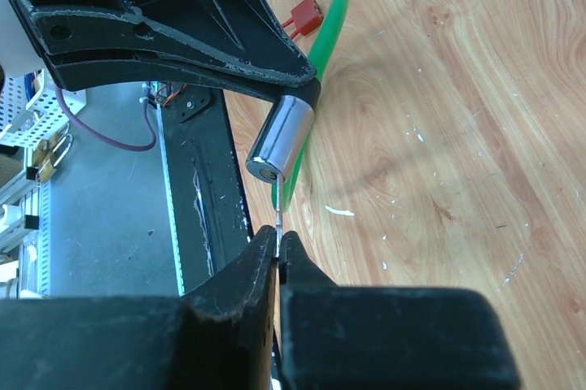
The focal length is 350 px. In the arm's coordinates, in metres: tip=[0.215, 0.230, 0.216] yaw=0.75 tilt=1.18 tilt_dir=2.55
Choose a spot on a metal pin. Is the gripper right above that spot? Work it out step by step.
Metal pin: pixel (278, 184)
Spot straight below the gripper: (397, 259)
Error right in the image ≈ -0.004 m
Error up in the image ≈ 0.024 m
Image right, in the arm's axes = (cos(yaw), sin(yaw)) = (cos(0.75), sin(0.75)) = (0.732, 0.682)
Image up, in the arm's axes = (-sin(yaw), cos(yaw)) = (-0.682, 0.732)
Move = error right × image right + error up × image up = -0.004 × (0.732, 0.682) + 0.024 × (-0.682, 0.732) = (-0.019, 0.015) m
Goal = tip + move = (0.215, 0.230) + (-0.019, 0.015) = (0.196, 0.245) m
Distance to move = √((-0.019)² + 0.015²) = 0.024 m
Lined up (within 0.02 m)? 0.024 ≥ 0.02, so no
